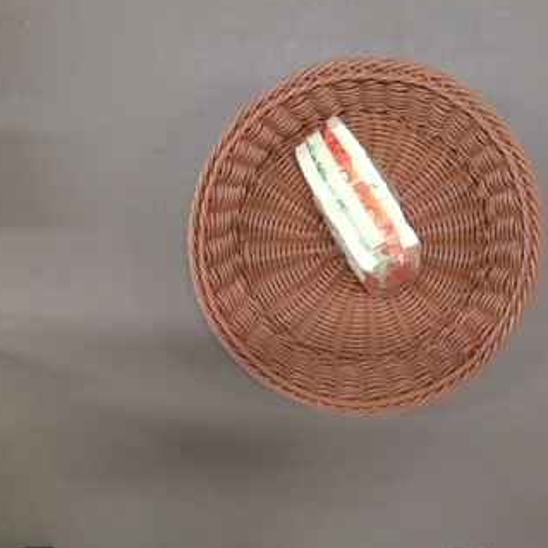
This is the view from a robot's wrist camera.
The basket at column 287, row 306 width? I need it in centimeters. About 28.9 centimeters across.
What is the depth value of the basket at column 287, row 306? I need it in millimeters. It's 610 millimeters away.
